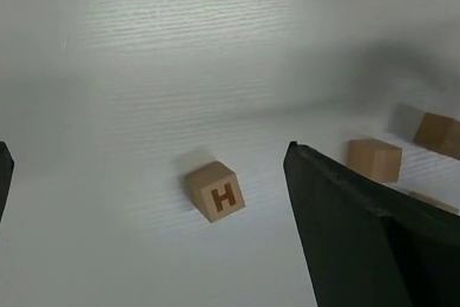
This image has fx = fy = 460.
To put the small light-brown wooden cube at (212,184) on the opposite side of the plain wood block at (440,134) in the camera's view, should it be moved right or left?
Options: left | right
right
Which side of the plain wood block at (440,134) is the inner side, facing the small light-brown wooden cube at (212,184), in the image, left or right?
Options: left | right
left
